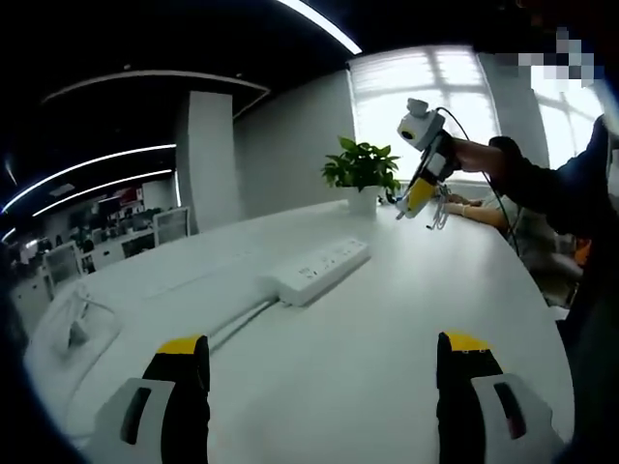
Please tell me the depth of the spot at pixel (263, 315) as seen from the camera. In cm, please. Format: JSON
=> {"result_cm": 23}
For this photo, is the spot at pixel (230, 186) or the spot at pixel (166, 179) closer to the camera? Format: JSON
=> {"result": "spot at pixel (230, 186)"}
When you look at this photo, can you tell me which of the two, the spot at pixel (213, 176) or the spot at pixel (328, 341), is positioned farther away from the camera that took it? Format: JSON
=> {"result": "spot at pixel (213, 176)"}
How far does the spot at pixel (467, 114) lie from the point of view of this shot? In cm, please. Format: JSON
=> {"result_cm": 146}
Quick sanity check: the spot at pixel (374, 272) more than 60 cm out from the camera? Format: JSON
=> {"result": false}
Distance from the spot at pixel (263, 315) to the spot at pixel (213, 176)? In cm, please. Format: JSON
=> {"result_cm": 300}
